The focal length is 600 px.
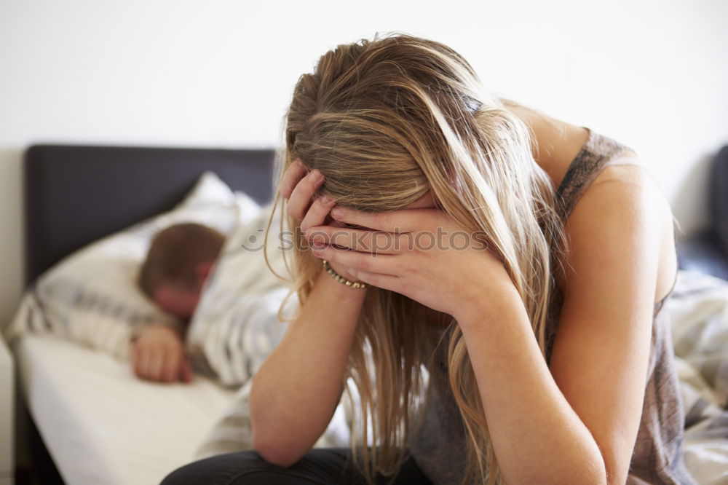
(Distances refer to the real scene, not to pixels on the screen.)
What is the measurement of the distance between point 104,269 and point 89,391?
423mm

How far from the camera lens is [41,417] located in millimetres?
1300

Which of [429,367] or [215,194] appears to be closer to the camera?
[429,367]

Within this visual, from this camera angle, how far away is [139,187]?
179cm

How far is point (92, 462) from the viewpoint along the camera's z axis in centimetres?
104

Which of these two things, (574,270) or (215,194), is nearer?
(574,270)

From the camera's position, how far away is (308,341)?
823mm

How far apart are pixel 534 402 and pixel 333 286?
30cm

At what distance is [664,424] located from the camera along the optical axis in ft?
2.64

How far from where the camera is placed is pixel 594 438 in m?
0.65

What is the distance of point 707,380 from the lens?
1.21 meters

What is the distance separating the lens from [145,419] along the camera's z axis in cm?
115

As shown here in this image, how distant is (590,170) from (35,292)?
1466 millimetres

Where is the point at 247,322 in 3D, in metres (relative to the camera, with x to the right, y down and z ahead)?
(-0.25, 0.17, 1.31)

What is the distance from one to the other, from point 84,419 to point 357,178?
821 millimetres

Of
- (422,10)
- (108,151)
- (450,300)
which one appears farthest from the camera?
(422,10)

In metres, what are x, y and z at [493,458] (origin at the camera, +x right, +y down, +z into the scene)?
(0.16, 0.26, 0.72)

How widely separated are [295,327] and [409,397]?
0.71ft

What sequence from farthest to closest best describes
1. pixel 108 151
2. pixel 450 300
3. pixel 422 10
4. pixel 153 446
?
pixel 422 10 > pixel 108 151 > pixel 153 446 > pixel 450 300

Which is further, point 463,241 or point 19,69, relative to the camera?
point 19,69

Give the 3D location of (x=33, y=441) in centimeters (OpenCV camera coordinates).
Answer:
(-90, 54, 163)

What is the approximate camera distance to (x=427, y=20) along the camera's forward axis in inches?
85.2

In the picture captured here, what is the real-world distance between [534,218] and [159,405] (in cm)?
88
